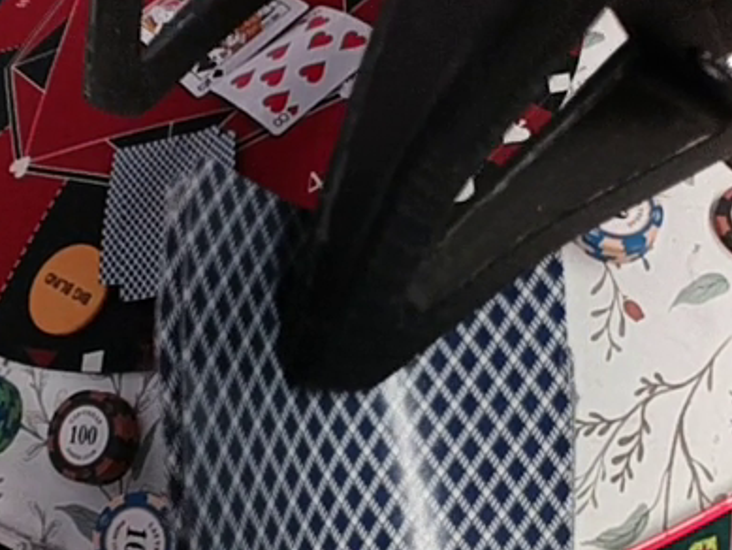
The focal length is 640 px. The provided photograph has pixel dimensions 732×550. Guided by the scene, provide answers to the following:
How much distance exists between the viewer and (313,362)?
2.95 inches

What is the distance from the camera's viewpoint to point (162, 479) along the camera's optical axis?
0.250 meters

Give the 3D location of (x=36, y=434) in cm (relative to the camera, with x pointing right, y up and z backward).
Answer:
(-15.7, -7.1, -27.0)

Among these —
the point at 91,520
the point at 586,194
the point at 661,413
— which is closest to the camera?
the point at 586,194

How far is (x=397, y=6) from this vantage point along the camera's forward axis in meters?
0.056

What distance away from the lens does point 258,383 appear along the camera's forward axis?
7.5cm

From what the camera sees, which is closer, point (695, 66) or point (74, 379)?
point (695, 66)

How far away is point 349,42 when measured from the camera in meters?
0.338

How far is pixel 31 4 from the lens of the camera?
1.454 ft

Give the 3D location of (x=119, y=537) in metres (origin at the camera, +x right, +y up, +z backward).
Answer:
(-0.097, -0.098, -0.221)

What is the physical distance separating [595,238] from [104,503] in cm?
23.6

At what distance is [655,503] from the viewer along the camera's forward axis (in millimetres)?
210

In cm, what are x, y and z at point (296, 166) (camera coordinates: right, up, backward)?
(-3.4, 5.3, -30.9)

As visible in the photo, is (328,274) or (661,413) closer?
(328,274)

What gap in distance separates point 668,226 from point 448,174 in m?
0.237

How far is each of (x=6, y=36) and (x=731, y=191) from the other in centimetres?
50.1

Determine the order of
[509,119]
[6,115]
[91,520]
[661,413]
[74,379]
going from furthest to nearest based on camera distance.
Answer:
[6,115] → [74,379] → [91,520] → [661,413] → [509,119]

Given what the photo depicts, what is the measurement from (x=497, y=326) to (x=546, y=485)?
23 millimetres

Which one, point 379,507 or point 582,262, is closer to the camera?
point 379,507

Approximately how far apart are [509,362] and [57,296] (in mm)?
273

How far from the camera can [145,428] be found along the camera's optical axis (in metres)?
0.261

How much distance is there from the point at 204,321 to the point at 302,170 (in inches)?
9.50

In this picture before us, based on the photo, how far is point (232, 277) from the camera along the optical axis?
76mm
